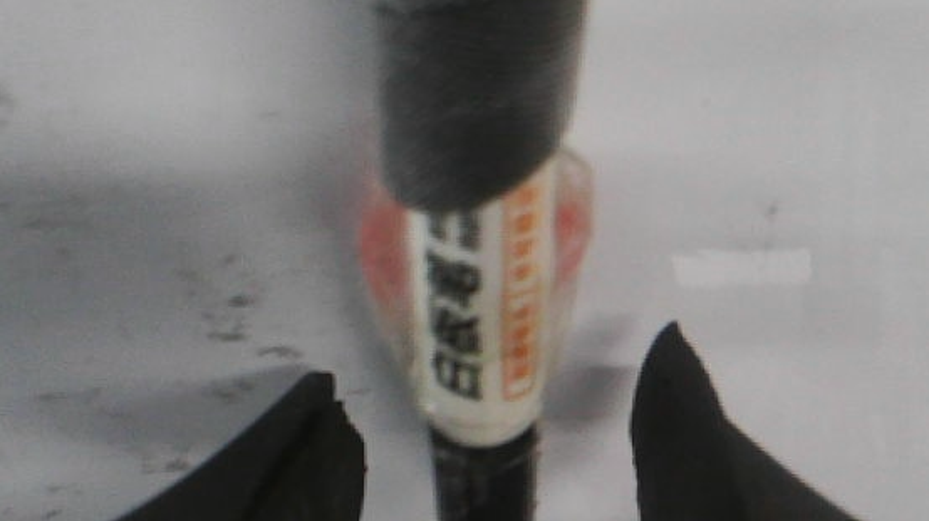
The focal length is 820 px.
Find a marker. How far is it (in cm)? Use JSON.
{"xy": [475, 221], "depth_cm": 8.5}
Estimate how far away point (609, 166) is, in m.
0.11
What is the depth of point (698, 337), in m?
0.13
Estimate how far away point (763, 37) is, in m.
0.10
